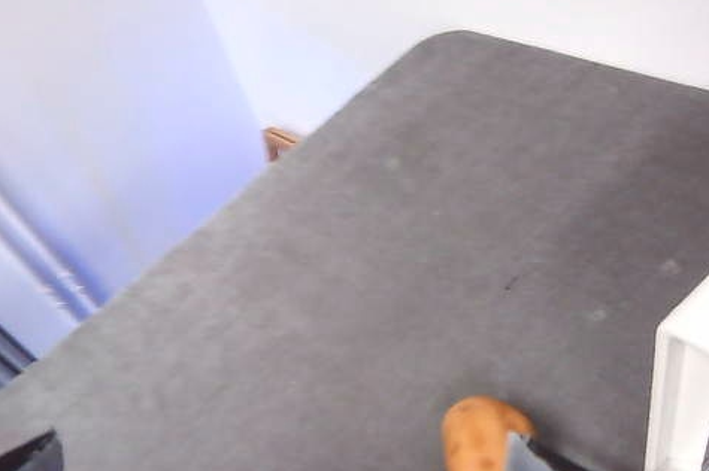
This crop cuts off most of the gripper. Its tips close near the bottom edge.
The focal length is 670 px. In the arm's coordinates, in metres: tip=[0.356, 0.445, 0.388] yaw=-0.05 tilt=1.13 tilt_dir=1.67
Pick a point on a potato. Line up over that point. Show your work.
Potato: pixel (481, 458)
Spot straight below the gripper: below the picture
Gap right in the picture ≈ 0.037 m
Gap up in the picture ≈ 0.156 m
Picture right, in the arm's axes = (cos(yaw), sin(yaw)) = (cos(-0.05), sin(-0.05)) = (0.999, -0.050)
Picture up, in the arm's axes = (-sin(yaw), cos(yaw)) = (0.050, 0.999)
Move = gap right × picture right + gap up × picture up = 0.037 × (0.999, -0.050) + 0.156 × (0.050, 0.999) = (0.045, 0.154) m
New position = tip + move = (0.356, 0.445) + (0.045, 0.154) = (0.401, 0.599) m
Length of the move = √(0.045² + 0.154²) = 0.160 m
Already lined up (within 0.02 m)? 0.160 ≥ 0.02, so no
